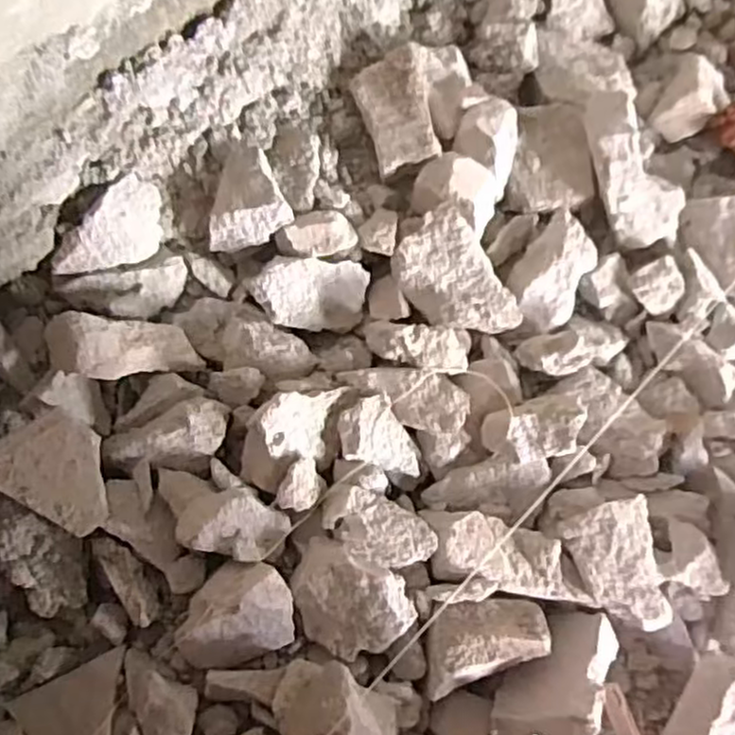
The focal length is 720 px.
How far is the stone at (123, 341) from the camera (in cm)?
46.2
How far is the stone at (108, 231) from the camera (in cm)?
47.6
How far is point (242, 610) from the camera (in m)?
0.426
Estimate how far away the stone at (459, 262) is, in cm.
50.1
